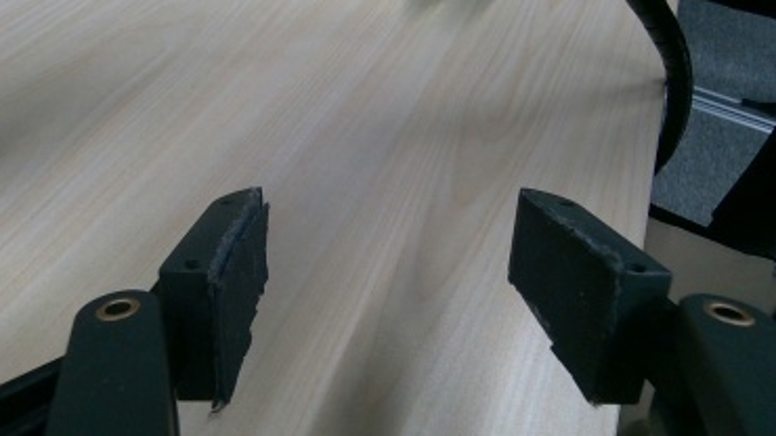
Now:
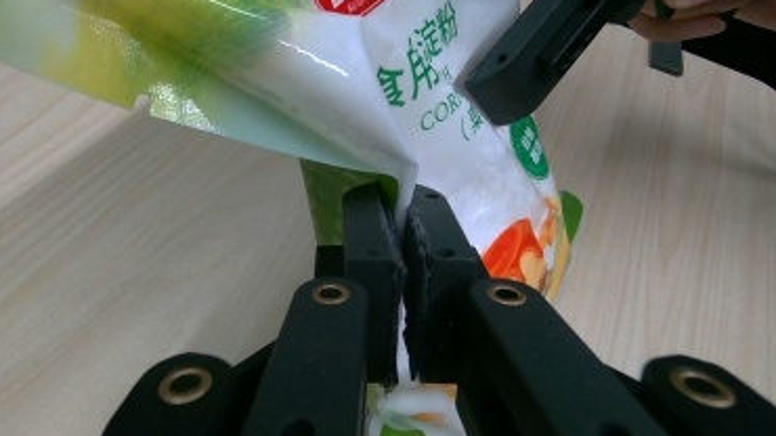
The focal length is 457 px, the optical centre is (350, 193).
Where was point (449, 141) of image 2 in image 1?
out of view
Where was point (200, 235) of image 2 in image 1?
[175, 4]
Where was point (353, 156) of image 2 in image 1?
out of view
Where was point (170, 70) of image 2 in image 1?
out of view
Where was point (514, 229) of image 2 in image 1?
out of view
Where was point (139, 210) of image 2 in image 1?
out of view
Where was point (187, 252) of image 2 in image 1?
[166, 13]
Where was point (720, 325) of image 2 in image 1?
[590, 40]
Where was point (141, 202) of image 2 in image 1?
out of view
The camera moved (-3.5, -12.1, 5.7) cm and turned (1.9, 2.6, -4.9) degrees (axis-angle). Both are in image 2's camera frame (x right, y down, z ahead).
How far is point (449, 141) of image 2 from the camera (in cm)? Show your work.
In image 1: out of view, so can't triangulate
Depth ~ 10.8 cm
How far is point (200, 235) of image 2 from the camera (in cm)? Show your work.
In image 1: (175, 4)
Lens distortion: small
Without the rotation = (175, 4) rotated by (-1.9, -2.6, 4.9) degrees = (170, 3)
Disparity in y = 3 - 235 = -232 px
Pixels from centre = 3 - 193 = -190 px
Depth = (focal length * move down - pixels from centre * move ahead) / disparity = (457 * (-12.1) - (-190) * 5.7) / (-232) = (-5529.7 - (-1083)) / (-232) = -4446.7 / (-232) = 19.2 cm
